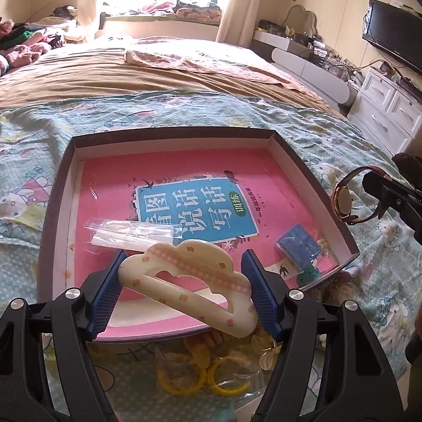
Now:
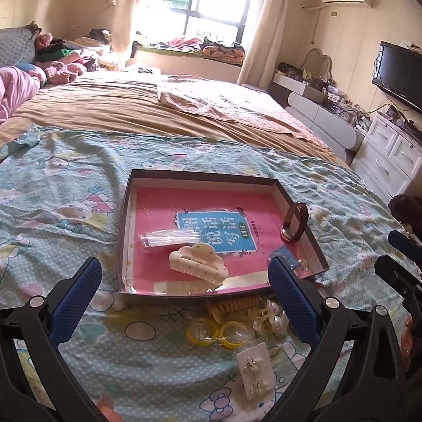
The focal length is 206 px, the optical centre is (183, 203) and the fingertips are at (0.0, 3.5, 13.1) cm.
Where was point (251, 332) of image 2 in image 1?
[257, 371]
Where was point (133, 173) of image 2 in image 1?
[74, 140]
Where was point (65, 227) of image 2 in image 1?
out of view
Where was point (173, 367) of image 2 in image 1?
out of view
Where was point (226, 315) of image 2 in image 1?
[218, 347]
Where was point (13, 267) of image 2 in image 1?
out of view
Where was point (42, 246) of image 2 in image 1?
out of view
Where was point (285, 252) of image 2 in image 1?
[301, 235]
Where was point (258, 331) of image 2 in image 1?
[267, 370]
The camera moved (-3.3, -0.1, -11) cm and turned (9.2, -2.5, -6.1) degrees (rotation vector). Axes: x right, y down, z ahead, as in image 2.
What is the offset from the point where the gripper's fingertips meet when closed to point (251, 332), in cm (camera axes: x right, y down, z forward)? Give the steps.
Match in image 1: (257, 371)
Lens distortion: too large to triangulate
Depth by eye ~ 20.1 cm
Right of the camera ~ 8.1 cm
Down from the camera ~ 15.4 cm
From the fingertips = (right, down, depth) - fingertips = (8.1, 15.4, 20.1) - (0.0, 3.5, 13.1) = (8.1, 11.9, 7.0) cm
If I closed now, would that point be between the fingertips? no
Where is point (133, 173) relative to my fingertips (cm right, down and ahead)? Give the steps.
Match in image 1: (74, 140)
Lens distortion: too large to triangulate
Depth by eye ~ 35.5 cm
Right of the camera ~ -8.9 cm
Down from the camera ~ -5.4 cm
From the fingertips = (right, down, depth) - fingertips = (-8.9, -5.4, 35.5) - (0.0, 3.5, 13.1) = (-8.9, -8.9, 22.4) cm
If I closed now, would that point be between the fingertips? no
